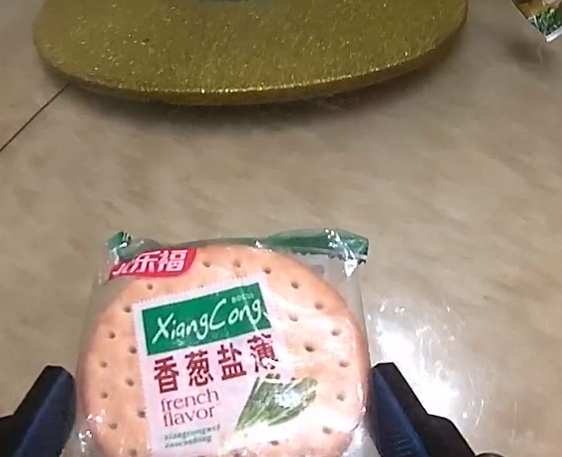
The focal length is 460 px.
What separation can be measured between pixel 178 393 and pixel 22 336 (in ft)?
0.341

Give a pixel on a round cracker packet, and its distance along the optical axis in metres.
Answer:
(211, 329), 0.114 metres

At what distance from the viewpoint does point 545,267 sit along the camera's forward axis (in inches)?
7.11

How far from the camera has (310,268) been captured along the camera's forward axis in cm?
12.5

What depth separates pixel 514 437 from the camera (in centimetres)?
14.0

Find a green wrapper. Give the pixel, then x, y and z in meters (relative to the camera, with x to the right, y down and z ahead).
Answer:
(539, 3), at (0.175, -0.148, 0.245)

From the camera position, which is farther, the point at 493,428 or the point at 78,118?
the point at 78,118

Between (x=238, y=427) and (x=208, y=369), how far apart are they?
0.016m

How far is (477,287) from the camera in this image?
0.177m

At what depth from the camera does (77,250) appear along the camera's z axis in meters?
0.193

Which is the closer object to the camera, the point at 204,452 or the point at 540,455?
the point at 204,452

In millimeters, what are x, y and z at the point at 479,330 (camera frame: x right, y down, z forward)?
(78, 38, 166)

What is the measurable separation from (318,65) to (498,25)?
17.4 centimetres

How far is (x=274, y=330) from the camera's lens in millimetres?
113

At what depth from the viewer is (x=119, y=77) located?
9.29 inches

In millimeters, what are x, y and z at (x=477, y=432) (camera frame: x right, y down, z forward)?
(72, 70, 143)

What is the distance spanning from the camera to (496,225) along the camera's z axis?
0.194 meters

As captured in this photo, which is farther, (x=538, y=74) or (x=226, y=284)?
(x=538, y=74)

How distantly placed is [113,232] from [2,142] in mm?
115
